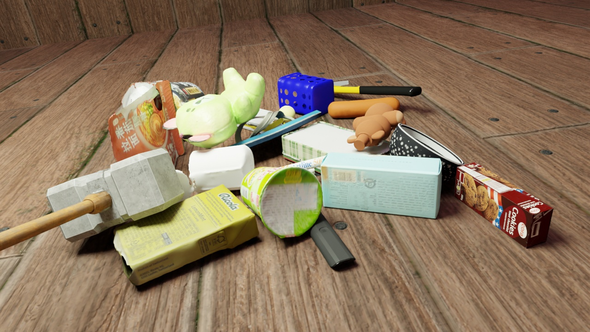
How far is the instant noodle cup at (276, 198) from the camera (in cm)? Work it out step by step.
Edges: (240, 194), (322, 194)
Real span ≈ 12.0 cm
Span in the image = 322 - 240 = 82 px
Focal length ≈ 420 px
Distance from the camera = focal length * real span / span in the image = 420 * 12.0 / 82 = 61.5 cm
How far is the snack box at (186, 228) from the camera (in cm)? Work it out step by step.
Edges: (123, 267), (254, 214)
Real span ≈ 20.0 cm
Span in the image = sqrt((254 - 123)^2 + (267 - 214)^2) = 141 px
Distance from the camera = focal length * real span / span in the image = 420 * 20.0 / 141 = 59.6 cm
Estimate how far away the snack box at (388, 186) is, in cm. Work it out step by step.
Edges: (320, 179), (441, 189)
Real span ≈ 18.1 cm
Span in the image = sqrt((441 - 320)^2 + (189 - 179)^2) = 121 px
Distance from the camera = focal length * real span / span in the image = 420 * 18.1 / 121 = 62.8 cm
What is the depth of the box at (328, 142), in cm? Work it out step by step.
Edges: (282, 152), (388, 142)
Real span ≈ 19.7 cm
Span in the image = sqrt((388 - 282)^2 + (152 - 142)^2) = 106 px
Distance from the camera = focal length * real span / span in the image = 420 * 19.7 / 106 = 78.1 cm
